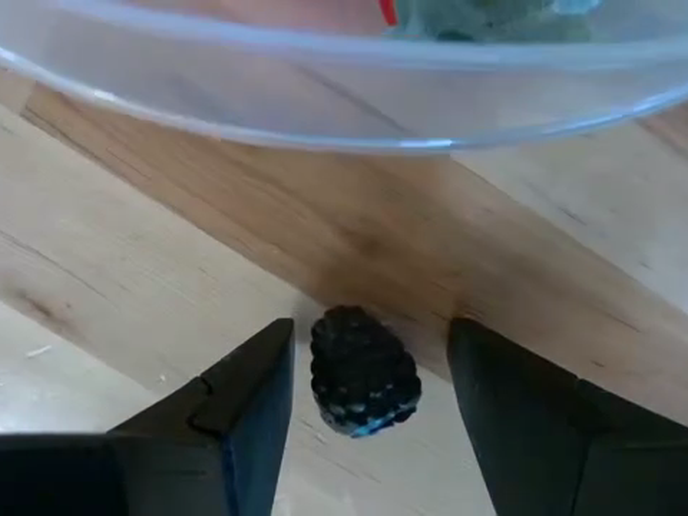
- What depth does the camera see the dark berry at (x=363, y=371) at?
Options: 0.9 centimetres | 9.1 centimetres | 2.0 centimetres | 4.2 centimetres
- 9.1 centimetres
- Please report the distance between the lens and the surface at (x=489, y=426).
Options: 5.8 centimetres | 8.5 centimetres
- 8.5 centimetres
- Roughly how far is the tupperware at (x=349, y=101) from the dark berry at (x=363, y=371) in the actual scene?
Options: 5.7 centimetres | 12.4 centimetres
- 5.7 centimetres
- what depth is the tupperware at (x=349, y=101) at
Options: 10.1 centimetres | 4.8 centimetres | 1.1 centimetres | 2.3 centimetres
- 10.1 centimetres
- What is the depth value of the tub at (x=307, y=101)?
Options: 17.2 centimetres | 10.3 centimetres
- 10.3 centimetres
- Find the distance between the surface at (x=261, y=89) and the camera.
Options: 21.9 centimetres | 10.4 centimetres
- 10.4 centimetres
